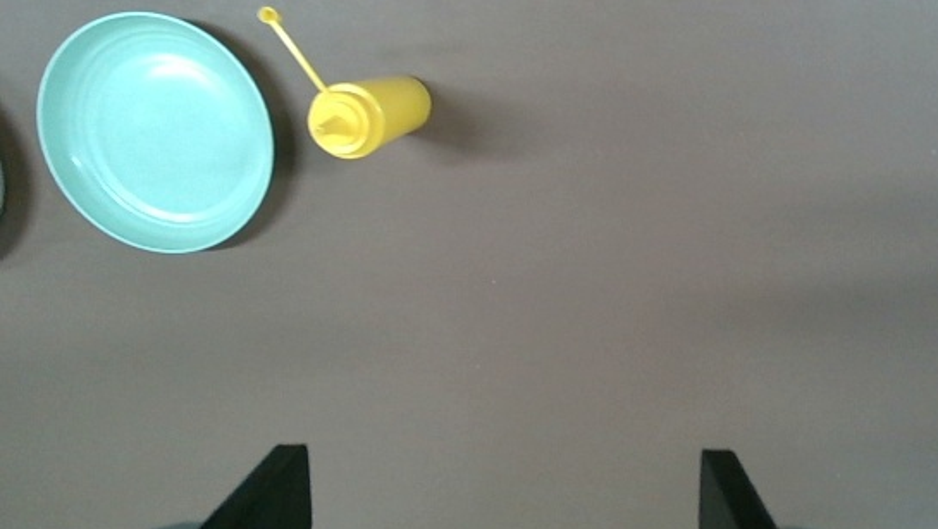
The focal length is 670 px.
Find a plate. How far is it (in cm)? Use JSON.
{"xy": [155, 124], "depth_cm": 56.2}
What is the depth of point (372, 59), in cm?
54.4
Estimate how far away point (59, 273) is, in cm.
60.6
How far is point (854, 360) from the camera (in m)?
0.587
